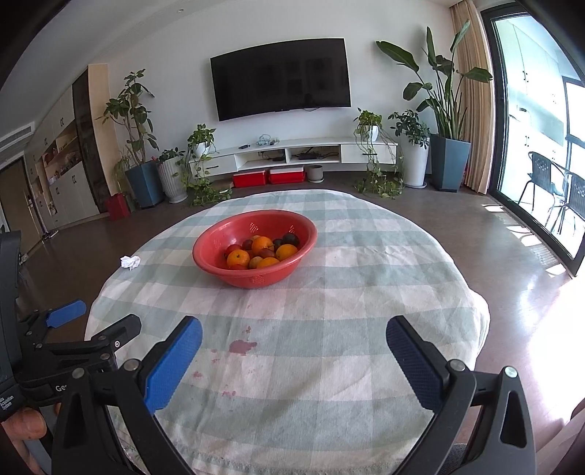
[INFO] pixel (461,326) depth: 217mm
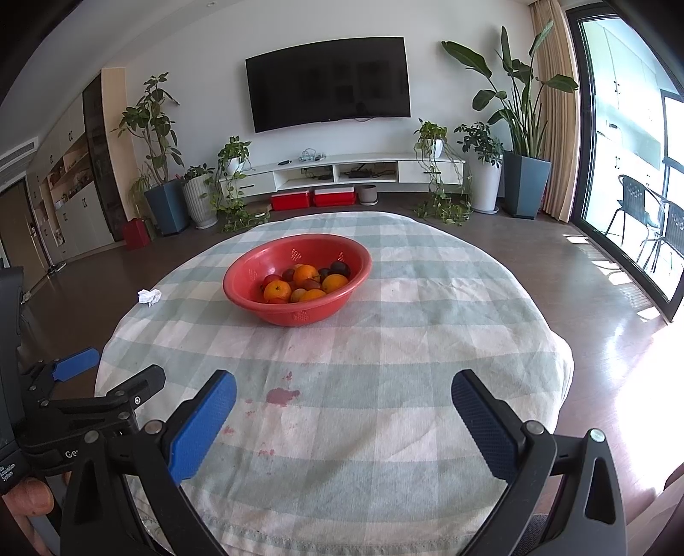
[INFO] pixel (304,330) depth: 320mm
